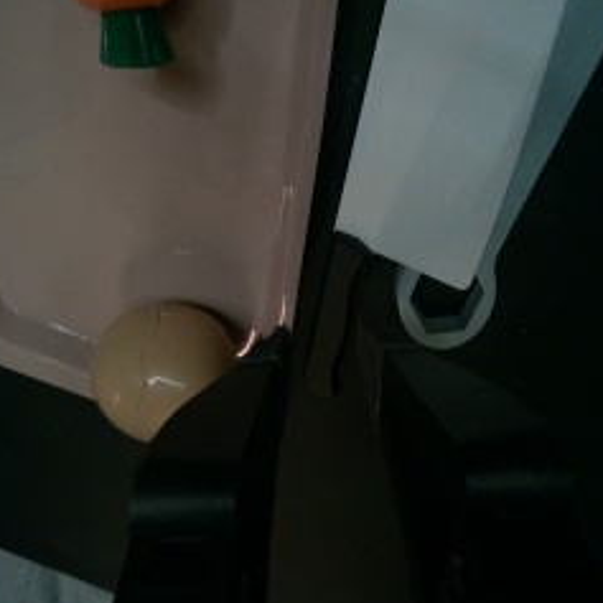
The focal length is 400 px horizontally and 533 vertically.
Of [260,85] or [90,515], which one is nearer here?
[260,85]

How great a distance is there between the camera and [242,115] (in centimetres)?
13.1

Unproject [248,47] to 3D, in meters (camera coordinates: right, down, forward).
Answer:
(-0.017, -0.060, 0.124)

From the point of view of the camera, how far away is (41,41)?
5.15 inches

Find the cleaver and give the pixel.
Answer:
(461, 125)

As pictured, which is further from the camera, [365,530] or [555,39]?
[365,530]

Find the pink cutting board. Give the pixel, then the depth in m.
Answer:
[181,176], 0.141 m

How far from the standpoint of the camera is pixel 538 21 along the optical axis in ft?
0.387

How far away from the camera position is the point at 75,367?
0.168 meters

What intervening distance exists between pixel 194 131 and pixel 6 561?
0.735 ft

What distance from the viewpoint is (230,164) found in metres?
0.138

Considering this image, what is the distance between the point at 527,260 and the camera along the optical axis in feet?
0.489

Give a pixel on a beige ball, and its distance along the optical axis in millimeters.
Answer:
(161, 370), 137 millimeters

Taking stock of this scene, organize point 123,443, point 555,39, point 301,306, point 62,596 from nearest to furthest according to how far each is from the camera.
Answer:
1. point 555,39
2. point 301,306
3. point 123,443
4. point 62,596

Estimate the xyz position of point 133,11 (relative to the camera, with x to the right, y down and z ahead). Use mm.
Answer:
(-45, -59, 106)

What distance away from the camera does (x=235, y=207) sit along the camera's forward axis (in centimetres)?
14.3

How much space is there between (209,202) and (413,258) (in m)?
0.076

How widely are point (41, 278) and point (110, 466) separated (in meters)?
0.081

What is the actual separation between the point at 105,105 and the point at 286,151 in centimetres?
6.3

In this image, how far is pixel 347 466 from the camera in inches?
7.60
